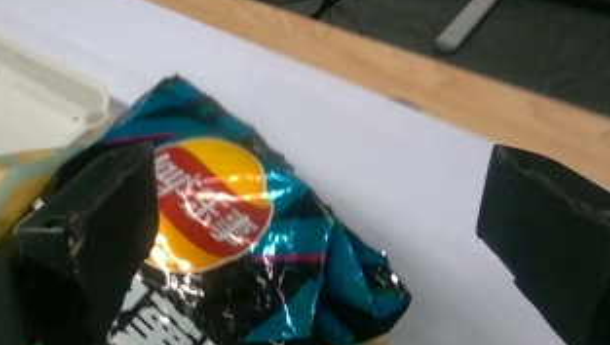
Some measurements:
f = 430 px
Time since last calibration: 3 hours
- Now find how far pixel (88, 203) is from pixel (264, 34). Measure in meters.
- 0.373 m
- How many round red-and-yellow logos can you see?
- I can see one round red-and-yellow logo.
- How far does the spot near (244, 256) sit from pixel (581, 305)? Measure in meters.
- 0.102 m
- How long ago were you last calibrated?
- 3 hours ago
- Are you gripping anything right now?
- No, my jaws are open and nothing appears to be clamped between them.
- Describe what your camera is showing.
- A shiny teal and black Lay's snack bag lies on a white surface with a wood-coloured edge, with part of a pale tray at the left and dark flooring beyond.
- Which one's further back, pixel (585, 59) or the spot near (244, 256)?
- pixel (585, 59)
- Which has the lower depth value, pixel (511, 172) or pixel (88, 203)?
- pixel (88, 203)
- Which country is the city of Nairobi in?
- Kenya
